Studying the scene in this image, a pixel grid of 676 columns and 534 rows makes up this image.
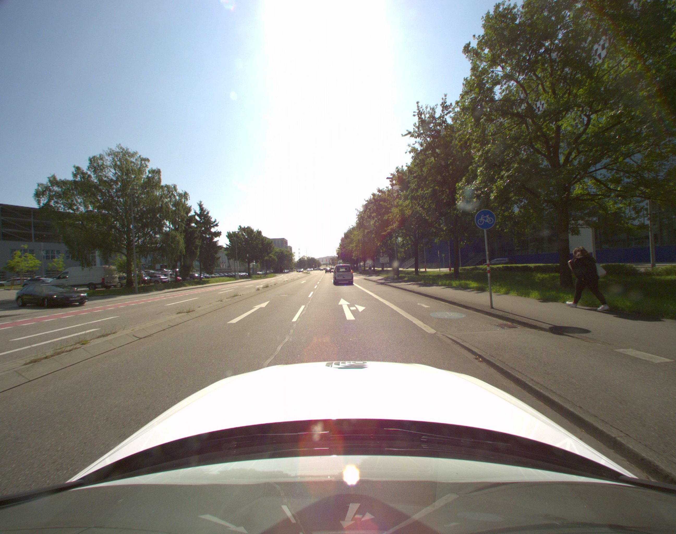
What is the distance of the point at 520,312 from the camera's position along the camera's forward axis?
669 cm

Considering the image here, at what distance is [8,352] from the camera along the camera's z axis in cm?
528

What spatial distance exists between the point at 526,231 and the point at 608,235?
31.2ft

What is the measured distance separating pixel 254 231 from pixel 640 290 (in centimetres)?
7045

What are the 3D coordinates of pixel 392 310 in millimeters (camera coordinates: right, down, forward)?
(1629, 1469, 8287)

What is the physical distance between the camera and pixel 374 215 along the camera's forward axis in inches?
1341

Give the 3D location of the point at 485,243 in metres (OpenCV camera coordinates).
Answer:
(29.46, -4.40, 52.30)

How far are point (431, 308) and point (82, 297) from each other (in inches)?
851

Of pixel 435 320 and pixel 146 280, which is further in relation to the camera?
pixel 146 280

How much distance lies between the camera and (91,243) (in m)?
24.2

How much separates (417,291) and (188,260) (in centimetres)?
3453

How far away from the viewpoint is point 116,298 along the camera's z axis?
66.4 feet

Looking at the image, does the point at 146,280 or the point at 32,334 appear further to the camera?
the point at 146,280

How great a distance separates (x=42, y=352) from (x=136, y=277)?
29888mm

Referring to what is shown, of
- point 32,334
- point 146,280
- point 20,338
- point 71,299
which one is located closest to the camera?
point 20,338

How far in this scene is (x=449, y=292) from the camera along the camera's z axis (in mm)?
11966

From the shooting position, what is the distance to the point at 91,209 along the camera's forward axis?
1102 inches

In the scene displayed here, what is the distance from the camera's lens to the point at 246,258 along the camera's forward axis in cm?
6903

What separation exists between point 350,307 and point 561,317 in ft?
19.1

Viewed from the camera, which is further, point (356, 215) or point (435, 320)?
point (356, 215)

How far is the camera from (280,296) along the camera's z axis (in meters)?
13.7

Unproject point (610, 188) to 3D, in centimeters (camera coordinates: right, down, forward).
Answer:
(1194, -340, 1129)

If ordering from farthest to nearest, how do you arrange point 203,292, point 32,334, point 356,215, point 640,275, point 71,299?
point 356,215
point 203,292
point 71,299
point 640,275
point 32,334
